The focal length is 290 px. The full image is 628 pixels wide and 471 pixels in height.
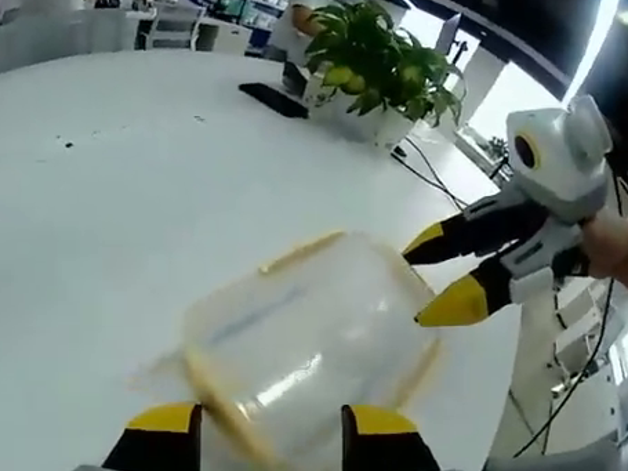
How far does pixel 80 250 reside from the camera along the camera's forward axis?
18.0cm

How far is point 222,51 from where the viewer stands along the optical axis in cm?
261.9

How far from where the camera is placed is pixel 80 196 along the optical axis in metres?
0.214

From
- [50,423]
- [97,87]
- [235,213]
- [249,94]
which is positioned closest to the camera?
[50,423]

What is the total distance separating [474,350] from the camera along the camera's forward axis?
1.054ft

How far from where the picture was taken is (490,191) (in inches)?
45.91

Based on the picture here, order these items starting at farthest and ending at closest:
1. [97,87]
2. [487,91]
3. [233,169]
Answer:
[487,91]
[97,87]
[233,169]

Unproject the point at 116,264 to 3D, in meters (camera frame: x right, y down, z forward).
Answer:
(-0.153, 0.019, 0.190)

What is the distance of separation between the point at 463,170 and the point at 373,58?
2.494 ft

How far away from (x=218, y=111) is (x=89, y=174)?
0.281 metres

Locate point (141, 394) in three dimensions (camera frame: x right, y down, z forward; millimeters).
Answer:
(-104, 96, 136)

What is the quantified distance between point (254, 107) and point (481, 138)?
11.622ft

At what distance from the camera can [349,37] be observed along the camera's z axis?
520 mm

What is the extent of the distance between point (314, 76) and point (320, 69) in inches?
1.01

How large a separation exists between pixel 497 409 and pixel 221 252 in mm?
379

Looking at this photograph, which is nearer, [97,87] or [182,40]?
[97,87]

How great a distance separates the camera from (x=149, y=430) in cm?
6.9

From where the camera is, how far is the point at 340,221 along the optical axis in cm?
36.6

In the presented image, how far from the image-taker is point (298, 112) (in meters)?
0.591

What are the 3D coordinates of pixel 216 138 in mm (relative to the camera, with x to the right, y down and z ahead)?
(-135, -142, 387)

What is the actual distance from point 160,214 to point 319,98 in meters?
0.543

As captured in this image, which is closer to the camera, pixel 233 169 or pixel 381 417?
pixel 381 417

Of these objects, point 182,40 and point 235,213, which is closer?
point 235,213
